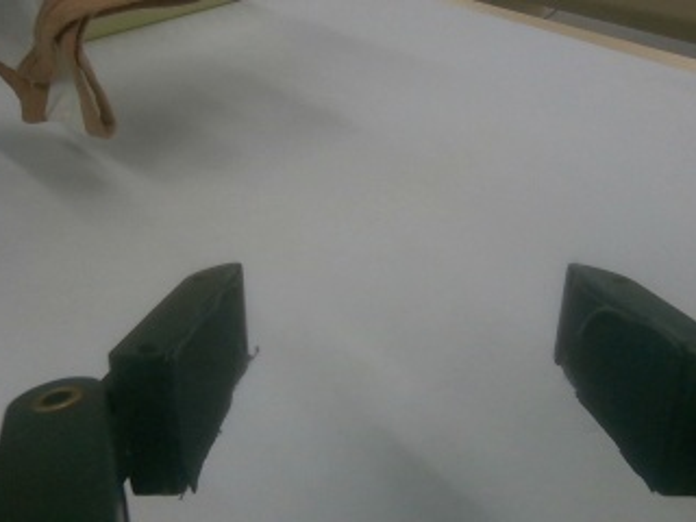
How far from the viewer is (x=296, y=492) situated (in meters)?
0.14

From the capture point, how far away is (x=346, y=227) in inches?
8.65

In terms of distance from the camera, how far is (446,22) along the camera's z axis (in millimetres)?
422

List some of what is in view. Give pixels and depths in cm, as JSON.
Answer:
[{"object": "brown straps", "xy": [64, 66], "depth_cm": 22.5}]

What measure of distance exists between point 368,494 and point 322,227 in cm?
12.0

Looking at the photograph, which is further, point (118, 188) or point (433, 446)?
point (118, 188)

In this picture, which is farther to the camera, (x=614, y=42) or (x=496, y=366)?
(x=614, y=42)

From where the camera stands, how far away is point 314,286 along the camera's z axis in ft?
0.63

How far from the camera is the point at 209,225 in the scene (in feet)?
0.72

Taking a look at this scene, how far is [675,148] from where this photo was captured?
272mm

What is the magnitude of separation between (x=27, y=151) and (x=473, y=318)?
25.5 centimetres

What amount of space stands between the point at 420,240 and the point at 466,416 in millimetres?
86

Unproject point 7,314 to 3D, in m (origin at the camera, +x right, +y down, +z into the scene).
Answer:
(-0.130, 0.020, 0.183)

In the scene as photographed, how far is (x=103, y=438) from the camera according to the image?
56 millimetres

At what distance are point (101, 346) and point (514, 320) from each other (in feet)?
0.50

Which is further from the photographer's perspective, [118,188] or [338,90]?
[338,90]

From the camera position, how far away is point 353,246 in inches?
8.27

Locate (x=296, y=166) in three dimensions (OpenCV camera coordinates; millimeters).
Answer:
(-27, -51, 256)
